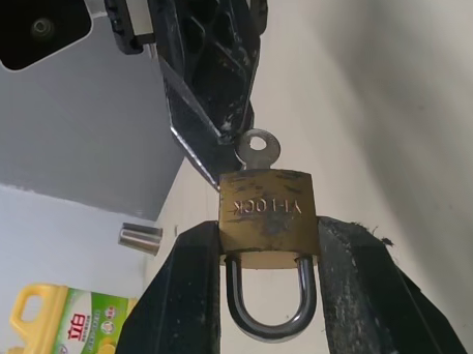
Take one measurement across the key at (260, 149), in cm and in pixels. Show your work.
Real span ≈ 1.2 cm
Opposite edges: (236, 149), (279, 149)
Span in the image = 279 - 236 = 43 px
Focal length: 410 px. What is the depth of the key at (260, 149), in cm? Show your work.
Depth = focal length × real span / span in the image = 410 × 1.2 / 43 = 11.4 cm
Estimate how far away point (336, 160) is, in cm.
24.7
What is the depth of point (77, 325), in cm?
75.2
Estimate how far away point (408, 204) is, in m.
0.18
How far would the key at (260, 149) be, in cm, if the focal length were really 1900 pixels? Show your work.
Depth = focal length × real span / span in the image = 1900 × 1.2 / 43 = 53.0 cm
